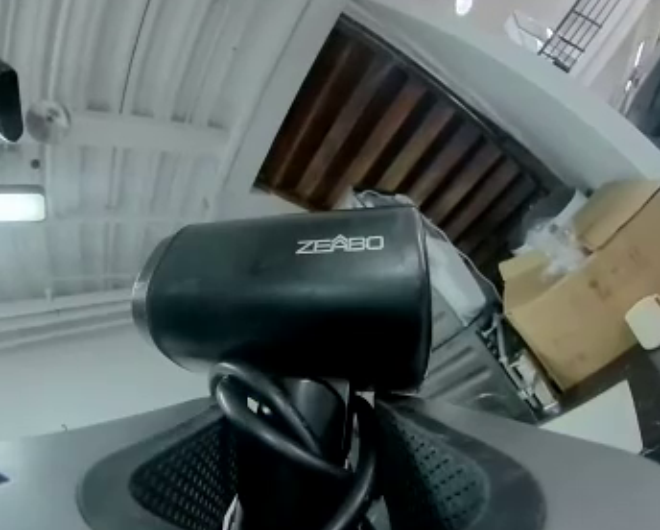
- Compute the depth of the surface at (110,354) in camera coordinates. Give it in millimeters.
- 1997mm, roughly.
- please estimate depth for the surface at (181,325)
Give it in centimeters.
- Close to 10.1cm.
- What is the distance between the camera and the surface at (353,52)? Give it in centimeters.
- Around 155.4cm.
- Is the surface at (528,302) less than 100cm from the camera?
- yes
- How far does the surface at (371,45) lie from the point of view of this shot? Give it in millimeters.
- Around 1527mm.
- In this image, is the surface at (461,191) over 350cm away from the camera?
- no
